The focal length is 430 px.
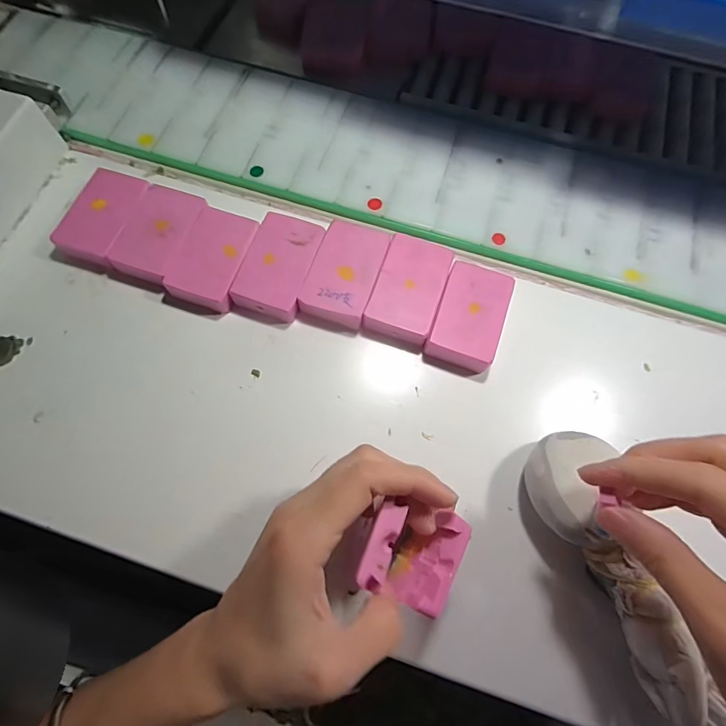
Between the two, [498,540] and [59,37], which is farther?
[59,37]

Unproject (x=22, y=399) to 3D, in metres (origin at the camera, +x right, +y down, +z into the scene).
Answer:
(-0.216, 0.023, 0.271)

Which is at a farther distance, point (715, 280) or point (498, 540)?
point (715, 280)

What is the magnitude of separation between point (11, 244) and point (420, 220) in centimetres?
30.2

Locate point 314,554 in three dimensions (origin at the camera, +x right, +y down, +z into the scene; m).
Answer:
(-0.019, 0.075, 0.168)

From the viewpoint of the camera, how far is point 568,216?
32.1cm

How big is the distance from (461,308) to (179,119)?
0.276 m

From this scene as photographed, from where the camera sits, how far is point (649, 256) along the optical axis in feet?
1.017

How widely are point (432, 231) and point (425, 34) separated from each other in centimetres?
20.0

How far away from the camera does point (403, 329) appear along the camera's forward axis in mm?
278

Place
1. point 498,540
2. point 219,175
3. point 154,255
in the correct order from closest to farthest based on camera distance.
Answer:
point 498,540 < point 154,255 < point 219,175

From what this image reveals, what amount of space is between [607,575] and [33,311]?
39.2 cm

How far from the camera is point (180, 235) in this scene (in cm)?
29.4

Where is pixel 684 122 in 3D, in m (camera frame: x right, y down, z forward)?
(0.278, -0.208, 0.370)

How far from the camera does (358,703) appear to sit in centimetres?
28.8

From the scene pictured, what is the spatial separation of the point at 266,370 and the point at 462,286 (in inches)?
5.60

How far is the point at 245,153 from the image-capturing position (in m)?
0.338

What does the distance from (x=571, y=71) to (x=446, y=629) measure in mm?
427

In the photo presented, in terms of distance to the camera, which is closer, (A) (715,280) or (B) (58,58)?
(A) (715,280)

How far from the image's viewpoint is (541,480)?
9.29 inches

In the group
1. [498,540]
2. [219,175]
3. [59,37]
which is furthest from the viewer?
[59,37]

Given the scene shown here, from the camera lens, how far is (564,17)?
25.6cm

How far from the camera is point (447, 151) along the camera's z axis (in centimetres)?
34.1
